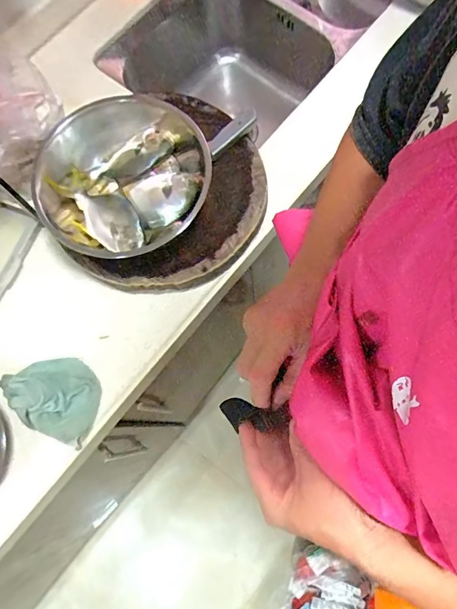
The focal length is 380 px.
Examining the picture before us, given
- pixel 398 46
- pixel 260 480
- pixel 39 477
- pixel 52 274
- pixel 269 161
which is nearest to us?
pixel 260 480

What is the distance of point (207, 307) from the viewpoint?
2.230 feet

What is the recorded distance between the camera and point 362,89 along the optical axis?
2.740 feet

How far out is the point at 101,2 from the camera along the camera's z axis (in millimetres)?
932

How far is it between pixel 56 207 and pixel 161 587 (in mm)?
1191

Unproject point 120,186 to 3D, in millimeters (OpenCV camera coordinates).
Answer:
(-166, -181, 655)

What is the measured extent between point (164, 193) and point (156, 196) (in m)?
0.014

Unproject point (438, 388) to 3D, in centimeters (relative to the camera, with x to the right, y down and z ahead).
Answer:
(11.3, 4.5, 18.5)

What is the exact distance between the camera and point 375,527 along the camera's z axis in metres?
0.288

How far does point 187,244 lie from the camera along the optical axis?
65.8 centimetres

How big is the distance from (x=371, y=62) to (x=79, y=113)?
0.603m

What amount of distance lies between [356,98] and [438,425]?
0.830 m

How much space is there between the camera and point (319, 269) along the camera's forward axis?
0.362 m

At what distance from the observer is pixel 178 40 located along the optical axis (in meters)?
0.979

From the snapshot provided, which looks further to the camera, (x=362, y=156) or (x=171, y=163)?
(x=171, y=163)

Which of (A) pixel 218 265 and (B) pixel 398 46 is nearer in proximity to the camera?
(B) pixel 398 46

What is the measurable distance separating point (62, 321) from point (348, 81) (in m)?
0.739

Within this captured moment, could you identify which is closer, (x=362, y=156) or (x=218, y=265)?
(x=362, y=156)

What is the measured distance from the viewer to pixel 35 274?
696 millimetres

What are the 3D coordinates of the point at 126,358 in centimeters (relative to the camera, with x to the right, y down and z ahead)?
(-16.4, 9.4, 64.2)

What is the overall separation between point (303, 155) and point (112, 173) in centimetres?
39.4

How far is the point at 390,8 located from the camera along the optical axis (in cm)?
80.3

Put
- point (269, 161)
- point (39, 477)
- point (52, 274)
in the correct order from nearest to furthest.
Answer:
point (39, 477)
point (52, 274)
point (269, 161)
